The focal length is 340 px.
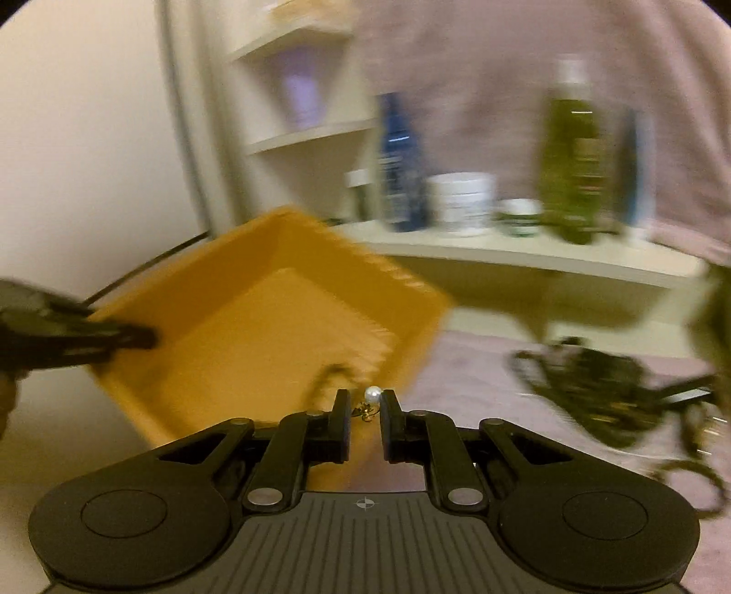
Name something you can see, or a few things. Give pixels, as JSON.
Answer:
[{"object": "pearl earring", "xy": [371, 399]}]

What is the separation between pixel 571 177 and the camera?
240 mm

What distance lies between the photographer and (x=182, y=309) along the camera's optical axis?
260mm

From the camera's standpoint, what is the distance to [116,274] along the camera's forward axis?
16.43 inches

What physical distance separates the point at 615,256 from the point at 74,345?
399 millimetres

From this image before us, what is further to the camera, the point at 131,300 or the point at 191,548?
the point at 131,300

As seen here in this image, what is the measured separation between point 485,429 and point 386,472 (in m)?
0.16

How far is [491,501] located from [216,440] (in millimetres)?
65

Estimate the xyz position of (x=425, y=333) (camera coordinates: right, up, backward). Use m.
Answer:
(0.052, -0.017, -0.291)

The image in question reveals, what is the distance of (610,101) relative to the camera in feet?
0.68

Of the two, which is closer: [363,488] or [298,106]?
[363,488]

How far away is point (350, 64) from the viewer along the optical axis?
0.33 m

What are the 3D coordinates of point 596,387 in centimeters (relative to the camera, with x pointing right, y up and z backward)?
(18.2, -5.7, -21.9)

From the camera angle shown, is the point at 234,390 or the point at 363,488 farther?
the point at 234,390

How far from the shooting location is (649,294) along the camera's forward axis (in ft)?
0.94

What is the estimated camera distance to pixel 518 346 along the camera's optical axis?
12.07 inches

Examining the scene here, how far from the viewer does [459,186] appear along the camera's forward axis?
29.5 cm

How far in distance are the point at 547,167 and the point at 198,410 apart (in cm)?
38.4
